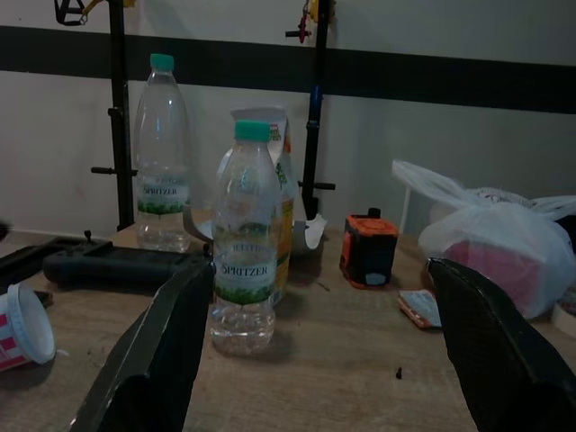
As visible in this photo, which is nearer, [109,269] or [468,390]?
[468,390]

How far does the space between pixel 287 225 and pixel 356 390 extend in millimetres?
182

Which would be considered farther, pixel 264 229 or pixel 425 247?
pixel 425 247

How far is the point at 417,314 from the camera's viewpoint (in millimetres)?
436

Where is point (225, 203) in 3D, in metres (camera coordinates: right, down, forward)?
(-0.056, -0.008, 0.319)

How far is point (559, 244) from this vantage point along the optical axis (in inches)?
17.96

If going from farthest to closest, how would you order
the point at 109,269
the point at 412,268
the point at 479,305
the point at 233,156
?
the point at 412,268 → the point at 109,269 → the point at 233,156 → the point at 479,305

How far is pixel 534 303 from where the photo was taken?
1.461 feet

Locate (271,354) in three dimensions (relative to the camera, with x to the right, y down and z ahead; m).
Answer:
(-0.018, 0.136, 0.352)

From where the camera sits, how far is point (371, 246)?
1.579ft

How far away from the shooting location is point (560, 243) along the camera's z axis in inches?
18.03

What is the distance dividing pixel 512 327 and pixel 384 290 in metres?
0.44

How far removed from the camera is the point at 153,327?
75 mm

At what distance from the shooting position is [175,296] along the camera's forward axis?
8.5cm

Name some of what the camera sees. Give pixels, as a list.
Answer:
- clear green-capped water bottle (245, 243)

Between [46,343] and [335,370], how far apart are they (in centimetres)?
25.6

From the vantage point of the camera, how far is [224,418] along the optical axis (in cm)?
27.7

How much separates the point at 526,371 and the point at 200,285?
0.244ft
